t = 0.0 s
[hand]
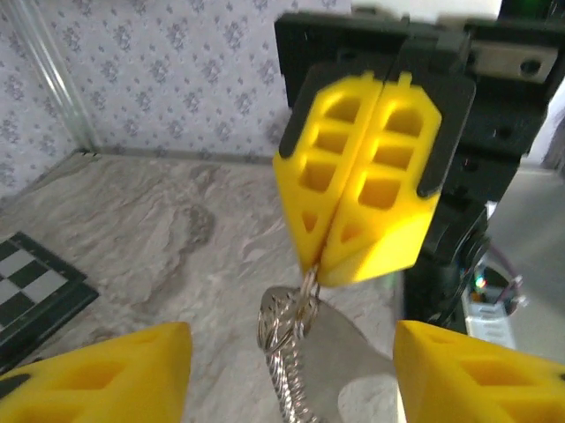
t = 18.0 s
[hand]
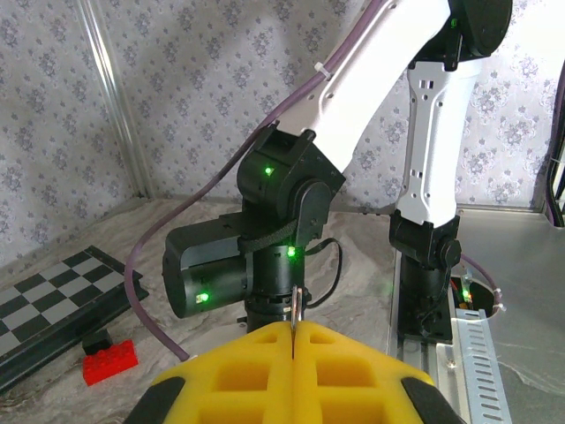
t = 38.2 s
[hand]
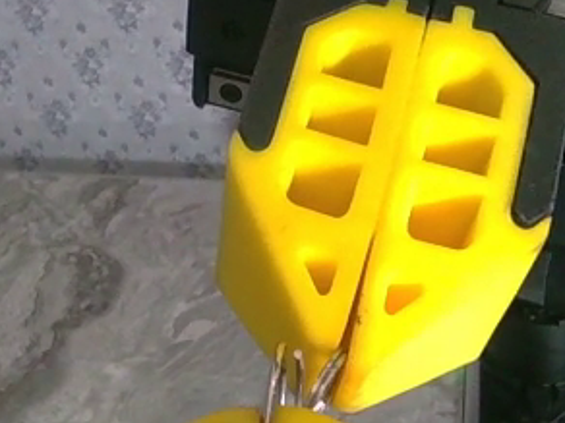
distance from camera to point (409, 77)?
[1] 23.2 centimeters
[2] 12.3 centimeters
2

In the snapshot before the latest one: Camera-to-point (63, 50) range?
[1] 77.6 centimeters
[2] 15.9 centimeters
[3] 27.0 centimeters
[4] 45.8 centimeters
1

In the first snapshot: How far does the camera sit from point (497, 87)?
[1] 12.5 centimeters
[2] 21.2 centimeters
1

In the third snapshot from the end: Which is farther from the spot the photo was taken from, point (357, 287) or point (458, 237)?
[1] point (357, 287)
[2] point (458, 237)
1

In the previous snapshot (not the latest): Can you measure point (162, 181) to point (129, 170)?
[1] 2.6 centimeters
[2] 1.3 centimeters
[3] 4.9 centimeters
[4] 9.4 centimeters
4

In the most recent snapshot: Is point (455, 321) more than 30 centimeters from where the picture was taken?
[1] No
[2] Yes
1

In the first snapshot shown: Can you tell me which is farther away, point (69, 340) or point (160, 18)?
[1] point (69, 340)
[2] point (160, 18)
2

